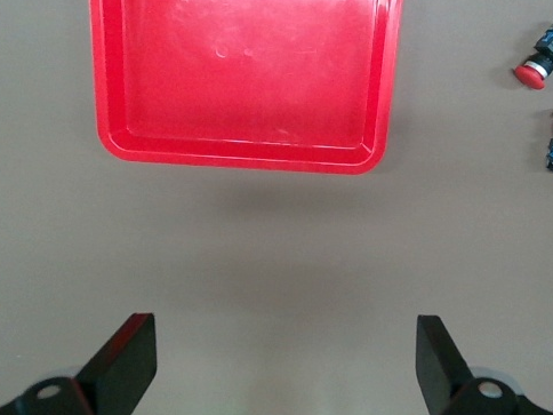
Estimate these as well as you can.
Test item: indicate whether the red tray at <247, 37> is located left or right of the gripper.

left

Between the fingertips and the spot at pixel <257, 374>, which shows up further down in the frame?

the spot at pixel <257, 374>

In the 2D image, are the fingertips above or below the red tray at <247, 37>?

below

